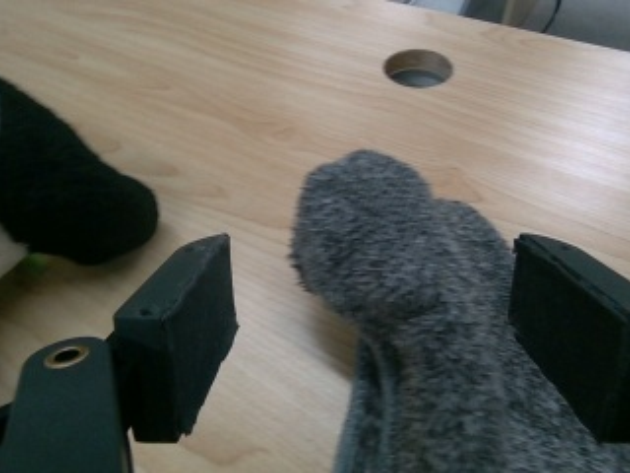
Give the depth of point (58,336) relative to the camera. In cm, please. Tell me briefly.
Around 20.0 cm.
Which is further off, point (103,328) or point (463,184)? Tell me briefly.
Point (463,184) is the more distant one.
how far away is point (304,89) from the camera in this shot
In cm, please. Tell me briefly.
I'd estimate 29.8 cm.
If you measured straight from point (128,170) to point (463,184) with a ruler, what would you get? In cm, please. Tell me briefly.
They're about 19.7 cm apart.
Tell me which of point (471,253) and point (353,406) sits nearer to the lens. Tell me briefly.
That would be point (353,406).
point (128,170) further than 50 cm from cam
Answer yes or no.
No.
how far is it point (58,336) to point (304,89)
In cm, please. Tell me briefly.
Straight line: 20.8 cm.
